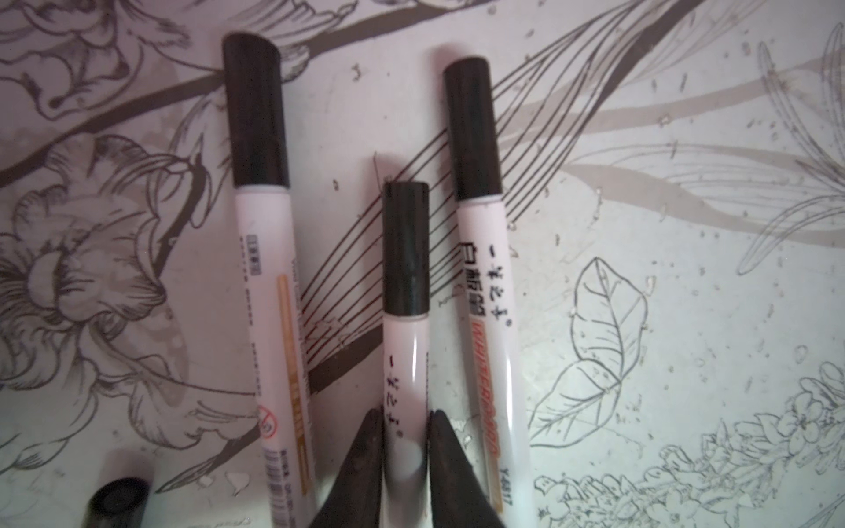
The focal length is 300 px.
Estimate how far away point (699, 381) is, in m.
0.108
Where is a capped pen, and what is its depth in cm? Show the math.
Position in the image: (405, 357)
Opposite edges: (384, 354), (428, 354)
Size in pixels = 428 - 384 = 44 px
Actual size ~ 1.3 cm
Depth = focal length * actual size / size in pixels = 300 * 1.3 / 44 = 8.9 cm
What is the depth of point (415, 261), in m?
0.082
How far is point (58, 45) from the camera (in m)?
0.077
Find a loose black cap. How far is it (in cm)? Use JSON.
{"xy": [117, 500], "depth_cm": 8.4}
